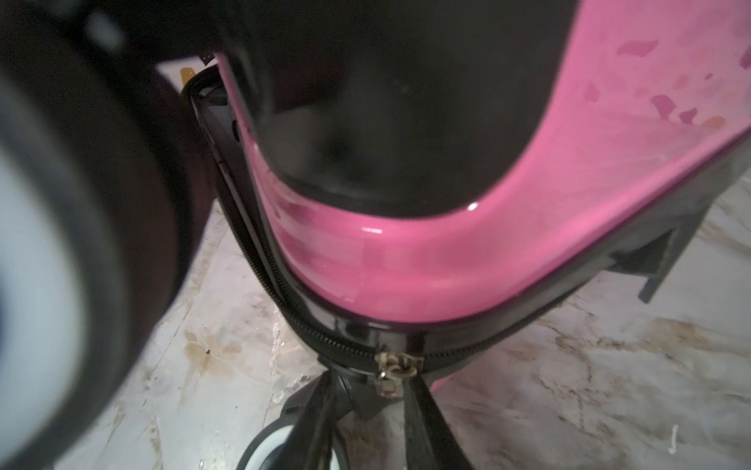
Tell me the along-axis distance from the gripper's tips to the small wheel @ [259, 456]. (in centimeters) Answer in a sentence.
The forward distance from the fingertips along the approach axis to the small wheel @ [259, 456] is 1.7 centimeters.

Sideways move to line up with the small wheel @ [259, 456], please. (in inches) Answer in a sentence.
Compared with the fingertips, the small wheel @ [259, 456] sits off to the side by 2.5 inches left.

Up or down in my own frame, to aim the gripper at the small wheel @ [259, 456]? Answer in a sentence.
To aim directly at the small wheel @ [259, 456], the end effector must shift, in its own frame, down.

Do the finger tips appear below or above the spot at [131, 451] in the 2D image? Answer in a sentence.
In the 2D image, the finger tips are above the spot at [131, 451].

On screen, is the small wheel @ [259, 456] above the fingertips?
No.

